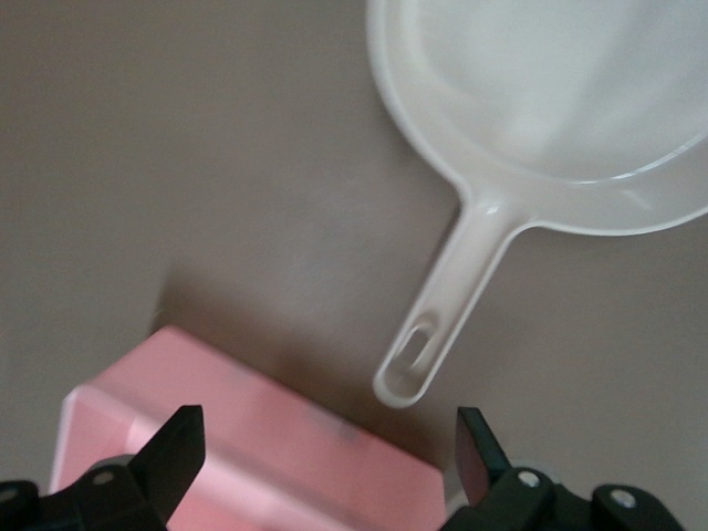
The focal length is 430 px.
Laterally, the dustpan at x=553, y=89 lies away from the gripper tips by 12.4 centimetres to the right.
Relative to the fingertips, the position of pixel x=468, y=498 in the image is lower.
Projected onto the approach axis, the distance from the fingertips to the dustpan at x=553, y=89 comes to 9.8 centimetres.
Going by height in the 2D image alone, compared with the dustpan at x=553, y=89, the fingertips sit lower.
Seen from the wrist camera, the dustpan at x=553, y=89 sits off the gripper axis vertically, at 16.0 centimetres up.
